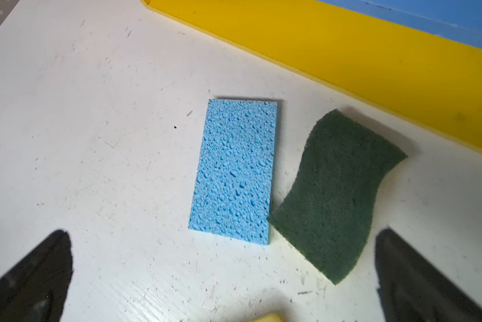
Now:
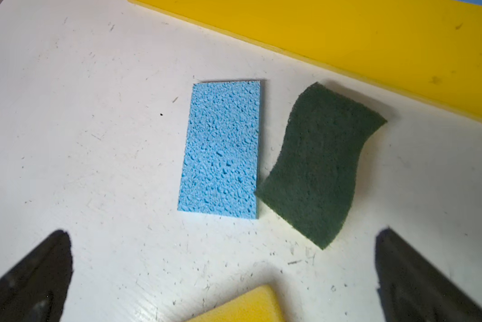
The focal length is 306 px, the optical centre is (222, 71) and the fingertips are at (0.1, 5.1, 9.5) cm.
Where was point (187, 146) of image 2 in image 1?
[200, 163]
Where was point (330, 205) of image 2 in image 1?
[344, 239]
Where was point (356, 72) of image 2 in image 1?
[377, 101]
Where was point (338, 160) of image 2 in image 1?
[355, 193]
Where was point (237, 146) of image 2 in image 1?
[251, 168]
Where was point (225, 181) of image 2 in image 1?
[238, 203]
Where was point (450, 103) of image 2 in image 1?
[475, 143]
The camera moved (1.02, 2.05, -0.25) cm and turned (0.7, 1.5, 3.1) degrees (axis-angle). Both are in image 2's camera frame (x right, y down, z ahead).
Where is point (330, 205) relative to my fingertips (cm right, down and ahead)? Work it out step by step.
Same point in image 1: (344, 239)
Lens distortion: small, but non-square pixels can throw off triangulation
Depth: about 23.7 cm
Right of the camera: about 8.3 cm
Down from the camera: about 9.7 cm
Offset = (right, down, depth) - fingertips = (8.3, 9.7, 23.7) - (0.1, 5.1, 9.5) = (8.2, 4.6, 14.2) cm
Between the fingers? no
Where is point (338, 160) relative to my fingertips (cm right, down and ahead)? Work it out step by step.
Same point in image 1: (355, 193)
Lens distortion: small, but non-square pixels can throw off triangulation
Depth: about 24.7 cm
Right of the camera: about 9.4 cm
Down from the camera: about 6.7 cm
Offset = (right, down, depth) - fingertips = (9.4, 6.7, 24.7) - (0.1, 5.1, 9.5) = (9.3, 1.6, 15.2) cm
Between the fingers? no
